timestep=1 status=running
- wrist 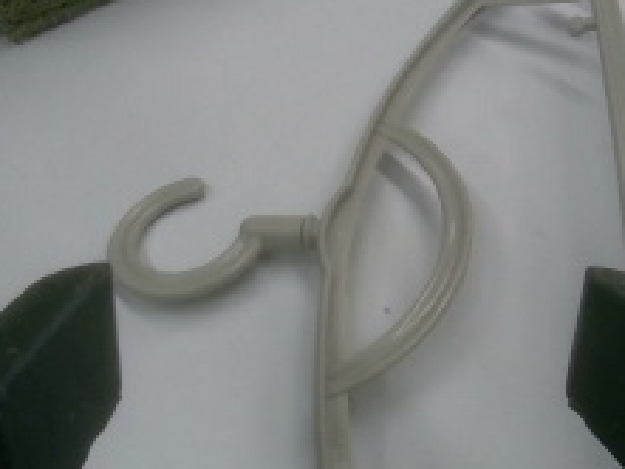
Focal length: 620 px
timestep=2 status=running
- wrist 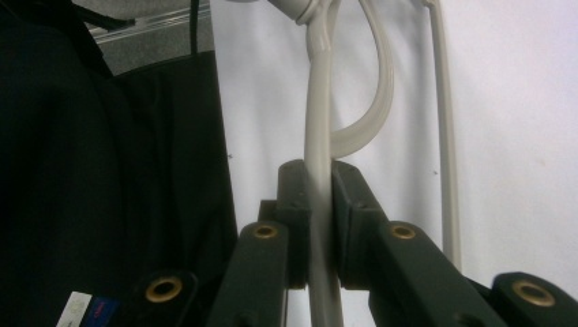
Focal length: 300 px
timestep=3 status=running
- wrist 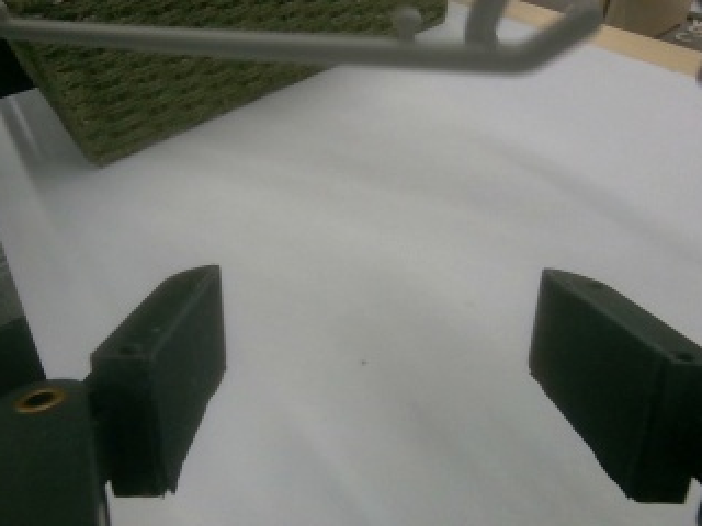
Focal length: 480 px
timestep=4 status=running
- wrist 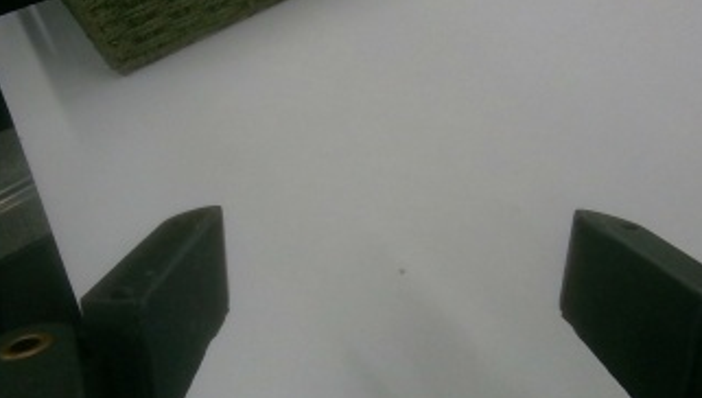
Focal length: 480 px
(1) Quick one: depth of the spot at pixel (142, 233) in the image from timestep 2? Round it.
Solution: ~24 centimeters
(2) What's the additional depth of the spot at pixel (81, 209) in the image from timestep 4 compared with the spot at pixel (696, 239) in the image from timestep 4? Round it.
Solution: ~6 centimeters
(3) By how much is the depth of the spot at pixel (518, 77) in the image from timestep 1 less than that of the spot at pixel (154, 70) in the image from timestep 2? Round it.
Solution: 6 centimeters
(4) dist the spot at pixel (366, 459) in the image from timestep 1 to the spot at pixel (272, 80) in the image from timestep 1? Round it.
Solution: ~19 centimeters
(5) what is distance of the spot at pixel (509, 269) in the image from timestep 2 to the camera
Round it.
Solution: ~16 centimeters
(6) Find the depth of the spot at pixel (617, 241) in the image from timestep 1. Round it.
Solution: ~23 centimeters
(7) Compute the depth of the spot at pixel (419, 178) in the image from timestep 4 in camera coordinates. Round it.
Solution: ~25 centimeters
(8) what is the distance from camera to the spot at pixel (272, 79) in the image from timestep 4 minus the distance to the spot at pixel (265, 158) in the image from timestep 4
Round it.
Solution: ~5 centimeters
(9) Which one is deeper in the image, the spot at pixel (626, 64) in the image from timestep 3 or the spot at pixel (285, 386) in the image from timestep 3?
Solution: the spot at pixel (626, 64) in the image from timestep 3
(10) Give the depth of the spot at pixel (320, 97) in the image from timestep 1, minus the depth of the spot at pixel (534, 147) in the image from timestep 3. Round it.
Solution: -5 centimeters
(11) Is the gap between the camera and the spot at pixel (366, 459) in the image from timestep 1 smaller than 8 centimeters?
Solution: no
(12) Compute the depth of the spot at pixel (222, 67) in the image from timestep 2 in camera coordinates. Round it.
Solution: ~24 centimeters
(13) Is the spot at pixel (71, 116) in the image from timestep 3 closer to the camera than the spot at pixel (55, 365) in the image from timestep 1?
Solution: no
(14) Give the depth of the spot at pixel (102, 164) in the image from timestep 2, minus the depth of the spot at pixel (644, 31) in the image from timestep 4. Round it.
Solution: -7 centimeters
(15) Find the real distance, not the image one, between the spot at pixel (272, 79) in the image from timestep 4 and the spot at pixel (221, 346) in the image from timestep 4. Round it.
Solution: ~19 centimeters
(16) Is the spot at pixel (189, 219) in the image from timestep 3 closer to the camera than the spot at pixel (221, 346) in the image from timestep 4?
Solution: no
